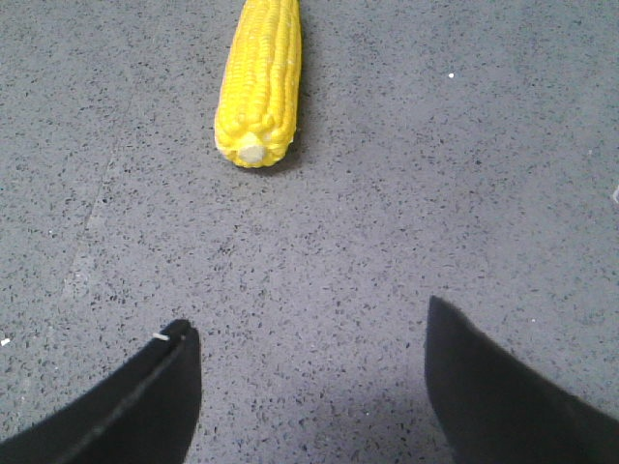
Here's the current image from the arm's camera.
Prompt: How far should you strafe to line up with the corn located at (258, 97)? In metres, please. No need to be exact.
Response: Best guess: 0.03 metres left.

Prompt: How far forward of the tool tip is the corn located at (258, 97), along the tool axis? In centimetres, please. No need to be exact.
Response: About 18 centimetres along the axis.

